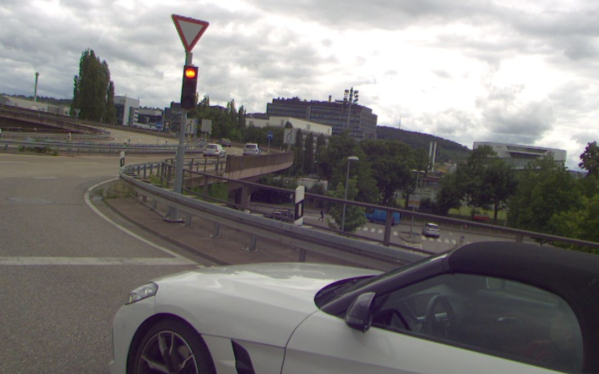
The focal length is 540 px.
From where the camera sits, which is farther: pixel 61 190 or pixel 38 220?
pixel 61 190

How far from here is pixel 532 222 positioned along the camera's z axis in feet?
167

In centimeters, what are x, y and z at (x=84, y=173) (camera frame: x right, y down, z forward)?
(-990, -63, 2586)

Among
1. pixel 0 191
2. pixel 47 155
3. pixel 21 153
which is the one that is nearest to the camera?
pixel 0 191

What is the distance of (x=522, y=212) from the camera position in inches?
2352

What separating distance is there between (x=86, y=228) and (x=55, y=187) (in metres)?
8.78

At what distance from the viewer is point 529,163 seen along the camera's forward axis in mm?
59694

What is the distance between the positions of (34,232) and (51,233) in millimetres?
243

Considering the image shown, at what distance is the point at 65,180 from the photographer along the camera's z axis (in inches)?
820

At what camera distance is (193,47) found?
39.5 feet

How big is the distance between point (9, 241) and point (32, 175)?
14.5m

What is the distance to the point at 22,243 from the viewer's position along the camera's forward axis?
809cm

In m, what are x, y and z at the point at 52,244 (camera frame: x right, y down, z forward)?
(-3.66, 0.81, 8.33)

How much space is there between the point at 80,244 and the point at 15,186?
9.56 m

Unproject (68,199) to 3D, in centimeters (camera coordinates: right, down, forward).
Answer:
(-619, 32, 1504)

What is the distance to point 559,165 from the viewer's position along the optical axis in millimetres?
57738

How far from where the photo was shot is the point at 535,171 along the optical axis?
2336 inches

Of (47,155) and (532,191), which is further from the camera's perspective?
(532,191)

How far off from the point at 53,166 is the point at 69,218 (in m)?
18.2

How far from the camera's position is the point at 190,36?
39.4ft

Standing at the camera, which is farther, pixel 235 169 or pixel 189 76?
pixel 235 169

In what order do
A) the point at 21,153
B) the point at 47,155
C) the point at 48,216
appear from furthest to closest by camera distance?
the point at 47,155 → the point at 21,153 → the point at 48,216

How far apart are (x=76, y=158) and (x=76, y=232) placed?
28.6m
